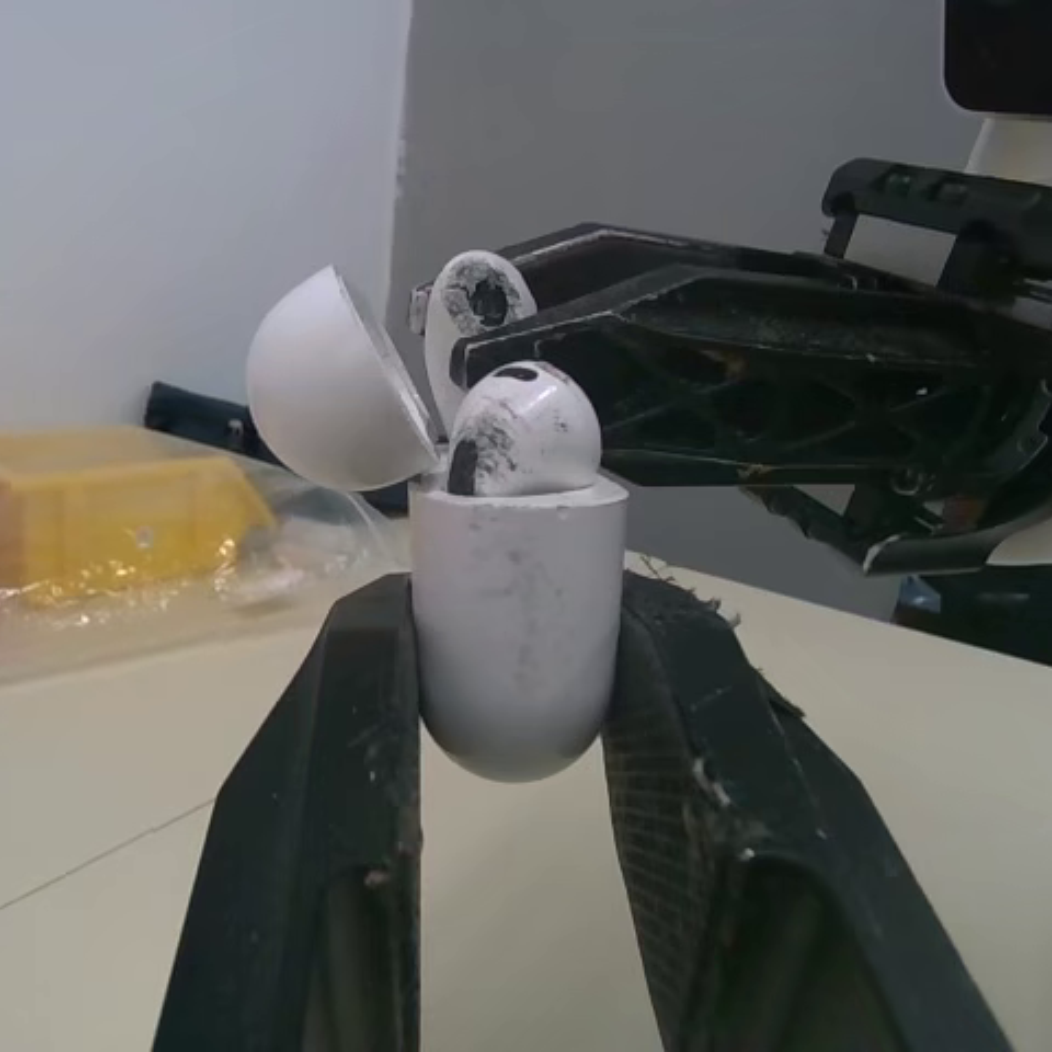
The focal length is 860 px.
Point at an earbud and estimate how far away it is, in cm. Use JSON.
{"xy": [524, 439], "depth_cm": 7.7}
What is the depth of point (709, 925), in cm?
6.2
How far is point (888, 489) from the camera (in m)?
0.123
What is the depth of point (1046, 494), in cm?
12.0
